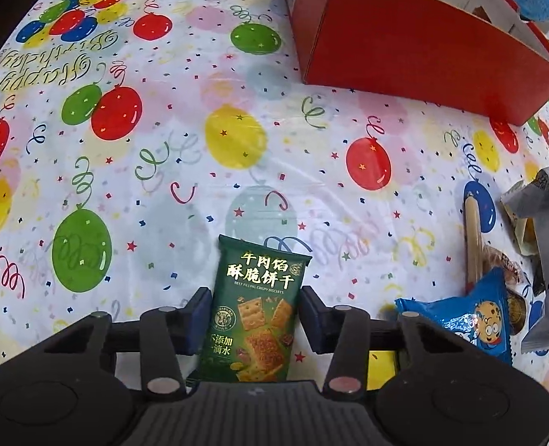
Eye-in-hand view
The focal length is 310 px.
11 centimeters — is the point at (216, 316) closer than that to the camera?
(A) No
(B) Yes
(A)

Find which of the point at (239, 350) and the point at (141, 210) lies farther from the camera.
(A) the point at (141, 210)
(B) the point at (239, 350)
(A)

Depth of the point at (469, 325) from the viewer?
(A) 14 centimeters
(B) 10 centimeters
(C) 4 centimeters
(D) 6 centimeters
(A)

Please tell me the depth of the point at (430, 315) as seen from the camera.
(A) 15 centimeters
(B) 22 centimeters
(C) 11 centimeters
(A)

